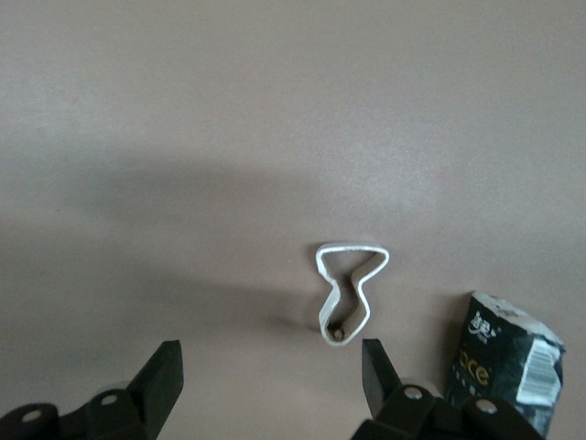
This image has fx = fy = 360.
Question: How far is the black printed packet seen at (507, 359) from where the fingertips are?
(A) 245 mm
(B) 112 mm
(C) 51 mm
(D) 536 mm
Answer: (B)

